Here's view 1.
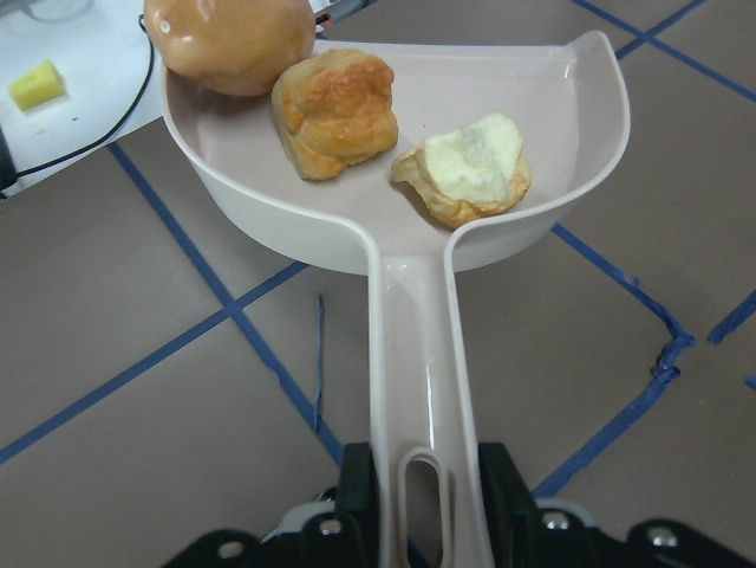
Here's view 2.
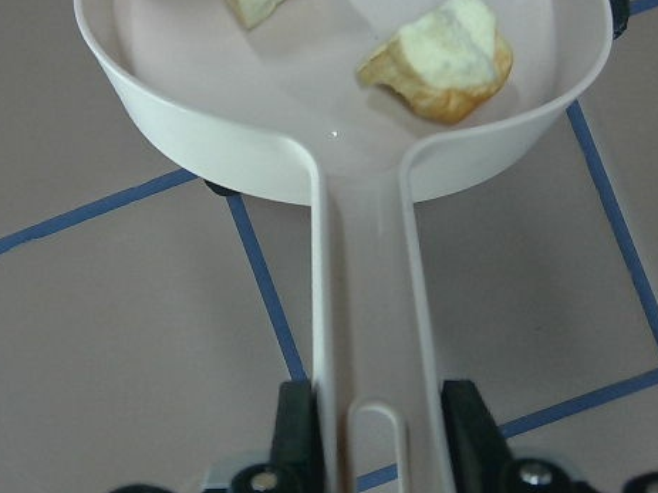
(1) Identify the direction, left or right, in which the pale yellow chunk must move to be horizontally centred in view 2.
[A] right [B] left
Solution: [B] left
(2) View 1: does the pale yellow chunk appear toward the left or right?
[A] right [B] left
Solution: [B] left
